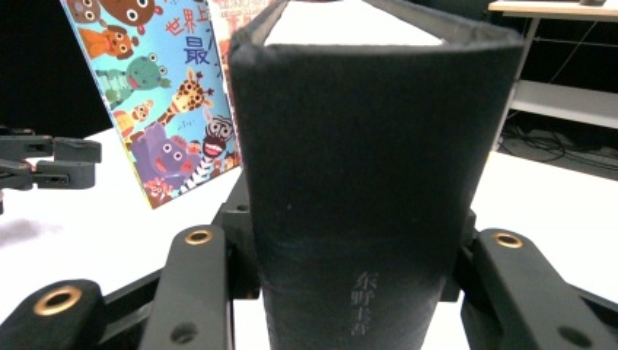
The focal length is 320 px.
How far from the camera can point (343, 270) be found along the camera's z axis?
0.06 meters

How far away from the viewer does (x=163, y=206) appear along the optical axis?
35.4 centimetres

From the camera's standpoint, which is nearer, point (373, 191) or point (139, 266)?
point (373, 191)

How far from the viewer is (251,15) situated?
301 mm

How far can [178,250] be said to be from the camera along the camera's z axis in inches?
2.65

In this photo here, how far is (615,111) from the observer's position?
4.589 ft

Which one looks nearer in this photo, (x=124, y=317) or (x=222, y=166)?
(x=124, y=317)

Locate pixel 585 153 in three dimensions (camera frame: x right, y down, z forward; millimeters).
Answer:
(1486, -112, 1686)

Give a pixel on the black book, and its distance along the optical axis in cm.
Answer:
[357,181], 5.1 cm

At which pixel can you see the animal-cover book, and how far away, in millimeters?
[156,95], 315 millimeters

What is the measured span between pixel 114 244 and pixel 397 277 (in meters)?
0.32

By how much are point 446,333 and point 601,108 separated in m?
1.76

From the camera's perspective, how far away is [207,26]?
33.3cm

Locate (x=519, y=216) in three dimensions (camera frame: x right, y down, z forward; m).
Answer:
(0.216, 0.043, 0.321)

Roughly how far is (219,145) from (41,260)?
204mm

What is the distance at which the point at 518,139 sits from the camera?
1.85 meters

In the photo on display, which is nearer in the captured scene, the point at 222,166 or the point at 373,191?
the point at 373,191

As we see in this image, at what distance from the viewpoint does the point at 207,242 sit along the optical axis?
7.0 cm

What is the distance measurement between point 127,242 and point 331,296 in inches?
12.00
